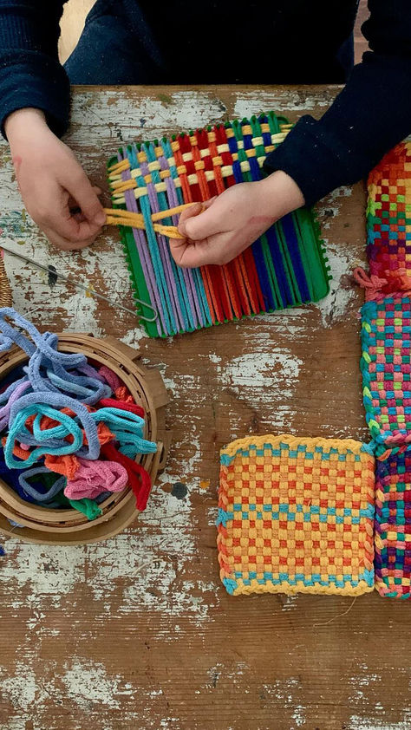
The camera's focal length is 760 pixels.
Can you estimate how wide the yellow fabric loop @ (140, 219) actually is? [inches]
About 0.6 inches, judging by the image.
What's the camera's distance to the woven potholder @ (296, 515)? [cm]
I'd estimate 75.9 centimeters.
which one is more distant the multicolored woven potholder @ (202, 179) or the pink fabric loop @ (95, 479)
The multicolored woven potholder is more distant.
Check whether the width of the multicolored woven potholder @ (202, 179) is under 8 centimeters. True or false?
false
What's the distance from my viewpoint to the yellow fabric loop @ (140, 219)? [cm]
Close to 74.7 centimeters.
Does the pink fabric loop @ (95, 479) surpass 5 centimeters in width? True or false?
false
